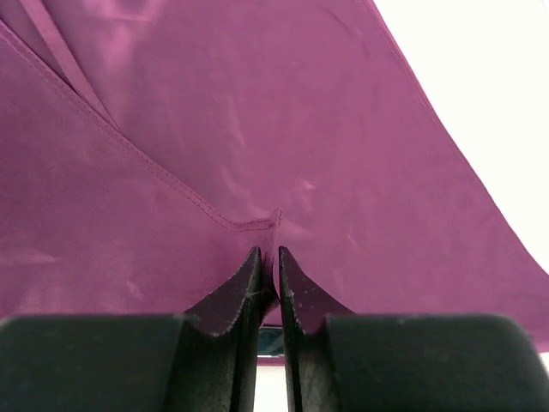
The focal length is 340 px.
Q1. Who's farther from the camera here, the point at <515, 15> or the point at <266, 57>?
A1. point at <515, 15>

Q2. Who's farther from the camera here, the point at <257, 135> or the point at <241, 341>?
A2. point at <257, 135>

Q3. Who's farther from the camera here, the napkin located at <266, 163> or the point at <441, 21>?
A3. point at <441, 21>

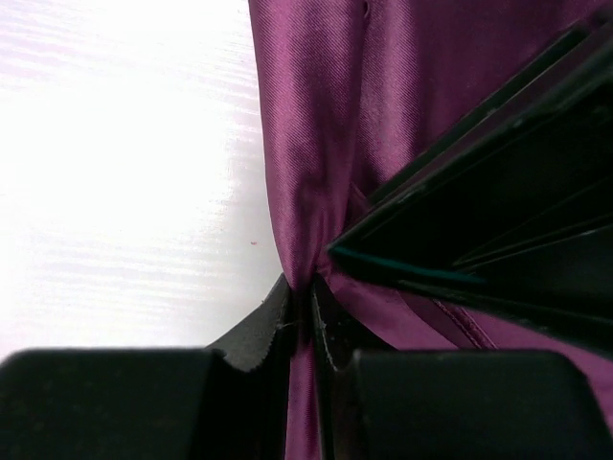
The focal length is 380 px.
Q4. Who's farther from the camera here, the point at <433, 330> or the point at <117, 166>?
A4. point at <433, 330>

